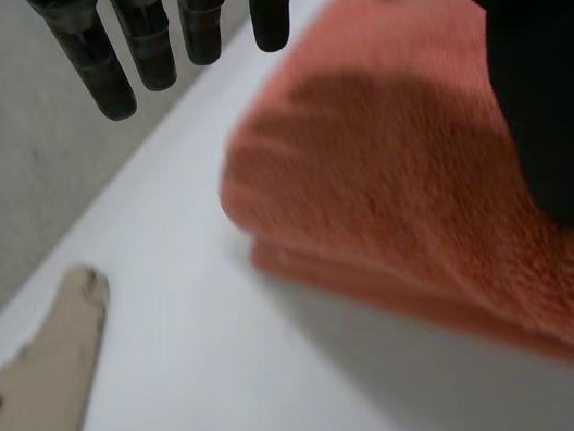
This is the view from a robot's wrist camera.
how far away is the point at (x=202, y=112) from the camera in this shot 50.1 centimeters
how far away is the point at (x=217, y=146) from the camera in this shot 39.5 centimeters
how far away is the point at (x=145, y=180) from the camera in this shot 49.6 centimeters
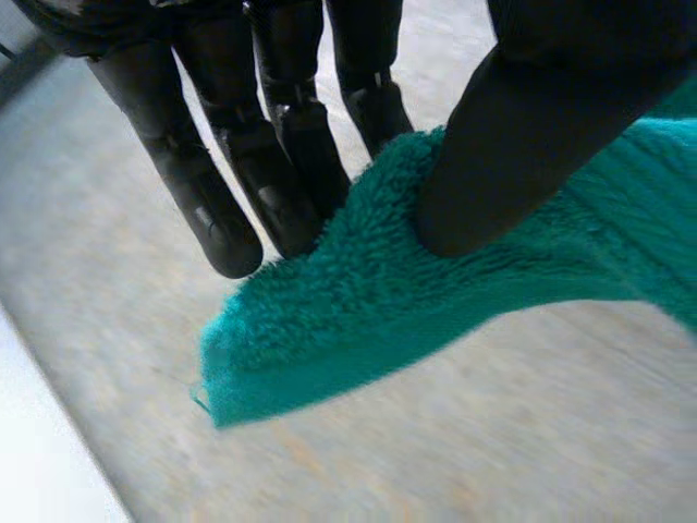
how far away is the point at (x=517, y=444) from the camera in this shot 48.1 centimeters
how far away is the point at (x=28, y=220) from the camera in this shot 83.7 centimeters
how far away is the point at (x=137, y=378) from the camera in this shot 64.6 centimeters
